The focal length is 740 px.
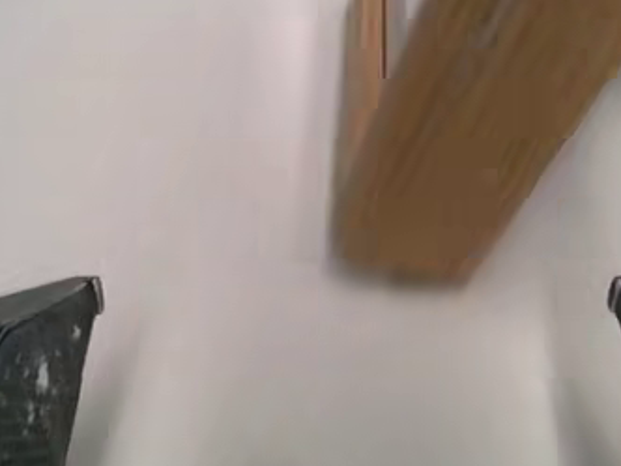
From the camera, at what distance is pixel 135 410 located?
12.5cm

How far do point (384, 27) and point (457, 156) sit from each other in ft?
0.171

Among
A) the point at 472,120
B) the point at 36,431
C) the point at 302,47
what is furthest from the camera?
the point at 302,47

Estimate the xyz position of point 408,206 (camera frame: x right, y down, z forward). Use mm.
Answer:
(16, -4, 123)

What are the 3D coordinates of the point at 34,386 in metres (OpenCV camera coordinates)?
(-0.030, 0.017, 0.079)

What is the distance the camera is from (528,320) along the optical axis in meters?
0.130

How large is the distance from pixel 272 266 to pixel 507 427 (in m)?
0.053

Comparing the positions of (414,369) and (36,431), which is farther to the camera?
(414,369)

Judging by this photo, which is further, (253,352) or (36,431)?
(253,352)

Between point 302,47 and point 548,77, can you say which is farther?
point 302,47

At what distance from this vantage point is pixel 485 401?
4.79 inches

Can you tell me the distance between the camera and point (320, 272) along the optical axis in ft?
0.466

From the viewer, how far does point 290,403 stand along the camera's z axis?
0.124 m

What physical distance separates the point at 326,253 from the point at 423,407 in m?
0.037

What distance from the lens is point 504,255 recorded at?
140 millimetres

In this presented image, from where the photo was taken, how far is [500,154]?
0.371 ft

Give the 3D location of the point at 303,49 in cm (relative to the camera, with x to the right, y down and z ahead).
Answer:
(-0.2, -4.7, 18.8)

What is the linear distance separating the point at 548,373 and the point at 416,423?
24mm

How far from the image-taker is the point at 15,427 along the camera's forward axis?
2.91 inches

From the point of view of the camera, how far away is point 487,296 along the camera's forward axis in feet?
0.441

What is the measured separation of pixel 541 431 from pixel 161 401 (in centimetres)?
6.3

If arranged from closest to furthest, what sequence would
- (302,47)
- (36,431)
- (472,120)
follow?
(36,431) → (472,120) → (302,47)

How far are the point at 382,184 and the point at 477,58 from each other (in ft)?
0.089
